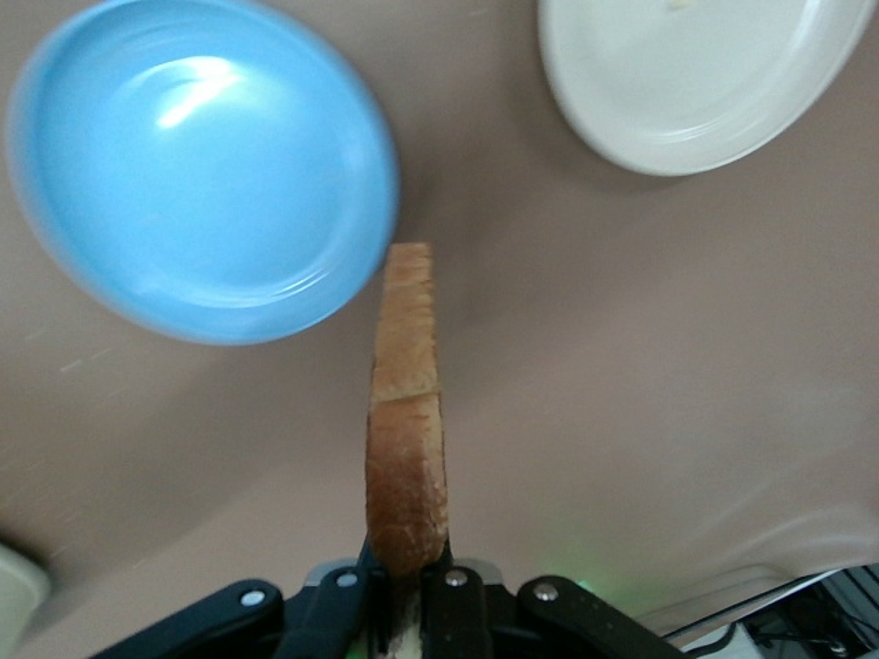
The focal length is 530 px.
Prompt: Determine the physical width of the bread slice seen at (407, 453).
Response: 0.7 inches

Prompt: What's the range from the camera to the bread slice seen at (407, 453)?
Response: 4.6 inches

